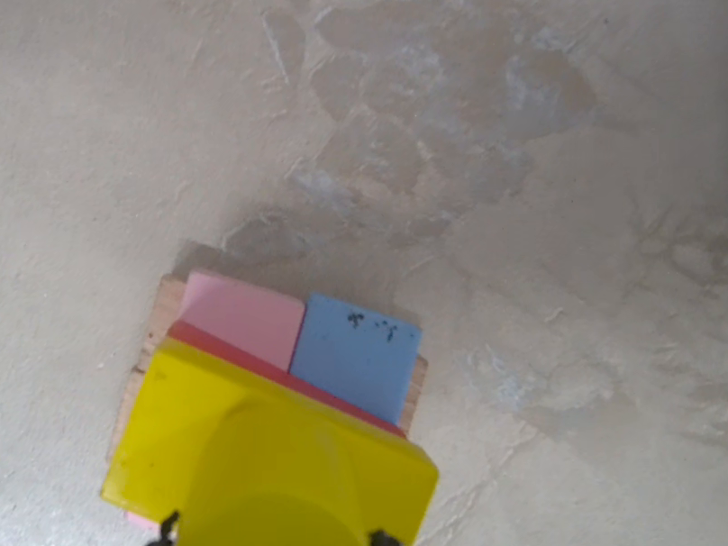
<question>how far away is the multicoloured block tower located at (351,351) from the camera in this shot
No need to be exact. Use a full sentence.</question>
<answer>Along the camera's viewing axis, the multicoloured block tower located at (351,351) is 15 cm out.</answer>
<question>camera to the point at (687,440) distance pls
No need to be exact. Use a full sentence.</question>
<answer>The depth of the point at (687,440) is 20 cm.</answer>
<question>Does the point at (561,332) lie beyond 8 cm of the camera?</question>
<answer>Yes</answer>
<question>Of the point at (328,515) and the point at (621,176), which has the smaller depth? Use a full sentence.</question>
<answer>Comparing the point at (328,515) and the point at (621,176), the smaller distance from the camera belongs to the point at (328,515).</answer>
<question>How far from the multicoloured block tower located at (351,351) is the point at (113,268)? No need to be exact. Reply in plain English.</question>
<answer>Straight-line distance, the point at (113,268) to the multicoloured block tower located at (351,351): 7 cm.</answer>
